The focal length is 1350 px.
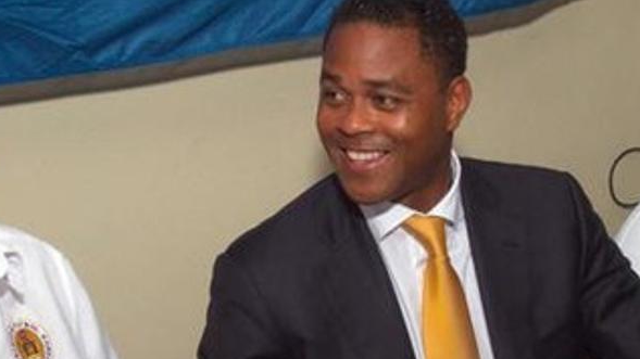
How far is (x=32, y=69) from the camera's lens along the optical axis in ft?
7.62

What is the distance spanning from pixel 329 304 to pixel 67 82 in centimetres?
79

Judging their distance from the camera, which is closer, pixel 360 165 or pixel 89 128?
pixel 360 165

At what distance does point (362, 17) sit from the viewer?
2.03 meters

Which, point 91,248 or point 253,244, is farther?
point 91,248

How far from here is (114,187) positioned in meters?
2.62

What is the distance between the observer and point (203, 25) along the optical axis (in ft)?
8.16

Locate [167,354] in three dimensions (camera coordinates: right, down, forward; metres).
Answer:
(-0.31, 0.36, 2.77)

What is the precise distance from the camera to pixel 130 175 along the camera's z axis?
2632 mm

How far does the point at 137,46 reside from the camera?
242 cm

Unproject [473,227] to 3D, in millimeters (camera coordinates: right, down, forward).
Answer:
(239, 75, 2106)

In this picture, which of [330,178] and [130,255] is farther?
[130,255]

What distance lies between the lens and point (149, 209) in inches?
105

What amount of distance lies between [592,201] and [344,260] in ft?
4.86

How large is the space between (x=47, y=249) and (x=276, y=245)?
34cm

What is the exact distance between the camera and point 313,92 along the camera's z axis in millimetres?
2822

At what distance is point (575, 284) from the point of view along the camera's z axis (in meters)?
2.10

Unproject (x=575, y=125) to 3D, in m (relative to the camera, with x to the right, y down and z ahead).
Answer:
(0.62, -0.13, 3.27)

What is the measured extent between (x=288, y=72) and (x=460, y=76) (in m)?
0.71

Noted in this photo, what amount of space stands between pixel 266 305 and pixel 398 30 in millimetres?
456

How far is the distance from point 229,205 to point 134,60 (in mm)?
467
